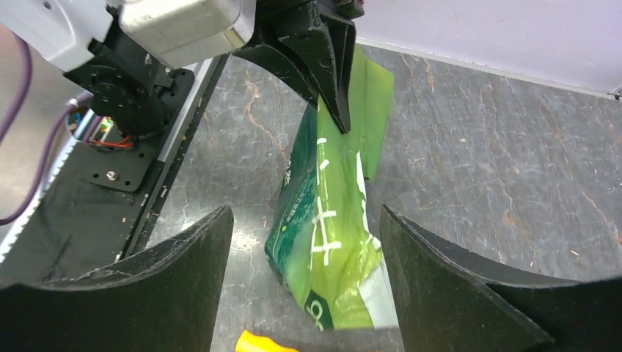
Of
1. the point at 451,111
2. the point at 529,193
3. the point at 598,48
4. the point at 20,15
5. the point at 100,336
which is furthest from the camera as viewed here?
the point at 598,48

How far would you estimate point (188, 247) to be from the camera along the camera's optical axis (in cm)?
9.6

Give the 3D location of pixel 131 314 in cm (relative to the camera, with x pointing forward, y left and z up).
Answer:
(6.6, 3.7, -2.9)

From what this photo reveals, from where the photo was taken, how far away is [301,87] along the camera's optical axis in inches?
8.18

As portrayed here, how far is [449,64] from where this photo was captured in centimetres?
52.8

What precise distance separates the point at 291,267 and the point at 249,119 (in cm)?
27.7

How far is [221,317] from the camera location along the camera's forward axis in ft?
1.111

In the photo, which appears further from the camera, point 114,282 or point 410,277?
point 410,277

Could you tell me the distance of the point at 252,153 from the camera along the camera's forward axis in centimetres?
42.6

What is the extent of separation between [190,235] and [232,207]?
291 millimetres

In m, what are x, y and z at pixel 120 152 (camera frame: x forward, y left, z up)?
(0.398, 0.239, 0.030)

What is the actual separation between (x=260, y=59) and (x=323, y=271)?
0.126 meters

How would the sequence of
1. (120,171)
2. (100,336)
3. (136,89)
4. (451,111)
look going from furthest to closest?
(451,111), (120,171), (136,89), (100,336)

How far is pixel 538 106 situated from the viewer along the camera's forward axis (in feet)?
1.659

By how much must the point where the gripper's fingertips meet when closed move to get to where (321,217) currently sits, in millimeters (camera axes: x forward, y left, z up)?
(40, -9, -7)

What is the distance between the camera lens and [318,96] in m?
0.215

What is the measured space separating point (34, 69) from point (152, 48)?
48.7cm

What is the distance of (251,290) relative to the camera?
1.159 ft

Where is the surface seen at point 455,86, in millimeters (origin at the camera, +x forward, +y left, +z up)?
(509, -236, 145)

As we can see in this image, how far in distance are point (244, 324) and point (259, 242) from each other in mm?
90

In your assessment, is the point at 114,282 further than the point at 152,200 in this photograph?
No

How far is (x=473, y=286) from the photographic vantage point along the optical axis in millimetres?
66

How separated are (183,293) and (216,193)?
0.317 m

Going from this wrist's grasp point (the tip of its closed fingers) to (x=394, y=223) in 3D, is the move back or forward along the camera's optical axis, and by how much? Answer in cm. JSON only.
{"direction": "back", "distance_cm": 2.4}

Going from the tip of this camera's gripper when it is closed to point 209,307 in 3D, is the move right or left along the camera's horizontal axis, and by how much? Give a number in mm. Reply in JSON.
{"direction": "left", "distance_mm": 35}

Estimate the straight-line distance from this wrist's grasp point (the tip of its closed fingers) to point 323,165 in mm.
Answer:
57

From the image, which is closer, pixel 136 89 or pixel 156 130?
pixel 136 89
